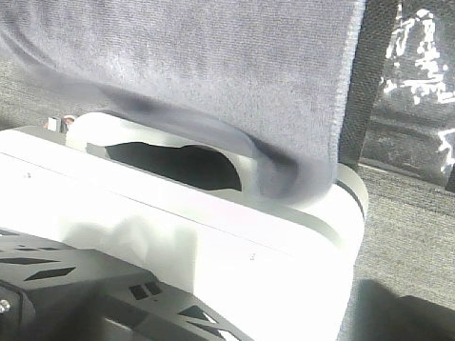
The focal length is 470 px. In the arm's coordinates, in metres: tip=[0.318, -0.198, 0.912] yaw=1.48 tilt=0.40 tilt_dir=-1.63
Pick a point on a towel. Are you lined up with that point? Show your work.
Towel: pixel (161, 47)
Spot straight below the gripper: (335, 149)
Gap right in the picture ~ -0.106 m
Gap up in the picture ~ 0.049 m
Picture right, in the arm's axes = (cos(yaw), sin(yaw)) = (cos(1.48), sin(1.48)) = (0.091, 0.996)
Picture up, in the arm's axes = (-sin(yaw), cos(yaw)) = (-0.996, 0.091)
Move = gap right * picture right + gap up * picture up = -0.106 * (0.091, 0.996) + 0.049 * (-0.996, 0.091) = (-0.058, -0.101) m
Goal = tip + move = (0.318, -0.198) + (-0.058, -0.101) = (0.260, -0.299) m
Distance to move = sqrt((-0.058)**2 + (-0.101)**2) = 0.116 m
Lined up (within 0.02 m)? 0.116 >= 0.02, so no
